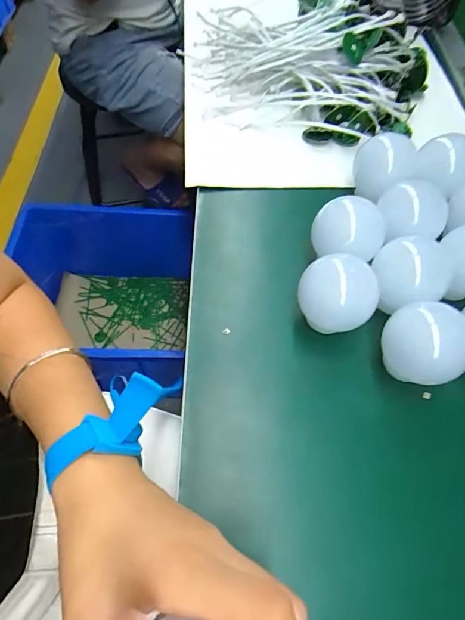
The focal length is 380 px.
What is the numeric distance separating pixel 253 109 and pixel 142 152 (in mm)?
665

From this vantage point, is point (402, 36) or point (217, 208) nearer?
point (217, 208)

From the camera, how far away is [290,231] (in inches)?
14.71

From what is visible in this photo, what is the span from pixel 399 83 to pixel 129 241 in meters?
0.779

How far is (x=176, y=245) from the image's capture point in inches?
41.10

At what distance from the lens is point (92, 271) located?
1163 mm

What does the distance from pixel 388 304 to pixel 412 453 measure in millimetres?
129

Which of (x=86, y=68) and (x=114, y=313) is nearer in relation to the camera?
(x=86, y=68)

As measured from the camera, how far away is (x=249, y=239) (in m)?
0.371

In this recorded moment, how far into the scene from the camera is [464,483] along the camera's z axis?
12.20 inches

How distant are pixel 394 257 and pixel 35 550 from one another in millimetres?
407

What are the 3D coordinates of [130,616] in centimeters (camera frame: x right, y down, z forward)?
(-3.4, 10.4, 12.9)

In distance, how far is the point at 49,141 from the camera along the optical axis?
116.3 cm

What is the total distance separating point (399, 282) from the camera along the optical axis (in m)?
0.301

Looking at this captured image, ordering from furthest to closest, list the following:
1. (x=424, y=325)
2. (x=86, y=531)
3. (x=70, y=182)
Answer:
(x=70, y=182)
(x=424, y=325)
(x=86, y=531)

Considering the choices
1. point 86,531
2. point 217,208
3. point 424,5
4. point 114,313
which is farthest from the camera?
point 114,313

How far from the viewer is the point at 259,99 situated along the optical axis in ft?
1.548

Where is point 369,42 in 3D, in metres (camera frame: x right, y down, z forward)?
(0.165, -0.322, 0.460)

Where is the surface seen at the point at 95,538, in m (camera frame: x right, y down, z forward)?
(-0.060, 0.100, 0.167)

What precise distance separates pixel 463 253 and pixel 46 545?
449 millimetres

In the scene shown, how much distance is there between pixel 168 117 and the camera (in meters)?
0.797

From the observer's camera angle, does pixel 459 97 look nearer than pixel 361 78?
No

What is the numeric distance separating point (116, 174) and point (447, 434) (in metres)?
1.138
